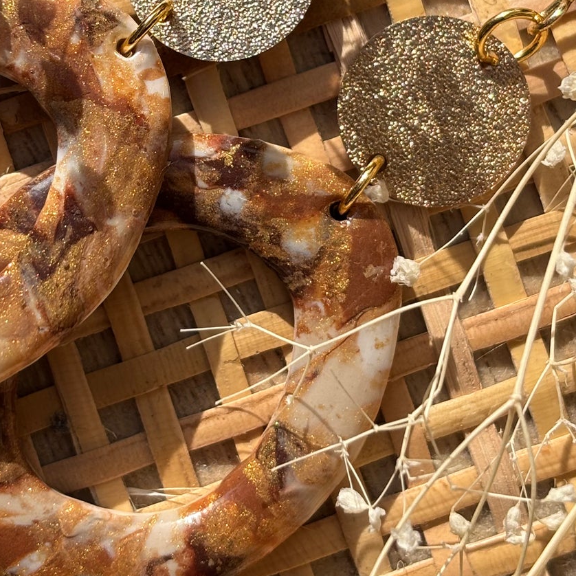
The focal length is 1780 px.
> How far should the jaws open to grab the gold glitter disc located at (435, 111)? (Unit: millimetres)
Around 15 millimetres, I'd say.
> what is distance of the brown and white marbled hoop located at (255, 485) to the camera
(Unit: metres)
About 0.13 metres from the camera.
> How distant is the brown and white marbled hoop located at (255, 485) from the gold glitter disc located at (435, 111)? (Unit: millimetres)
My estimate is 31 millimetres.
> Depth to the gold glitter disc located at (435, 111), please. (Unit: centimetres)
Looks like 14 centimetres.
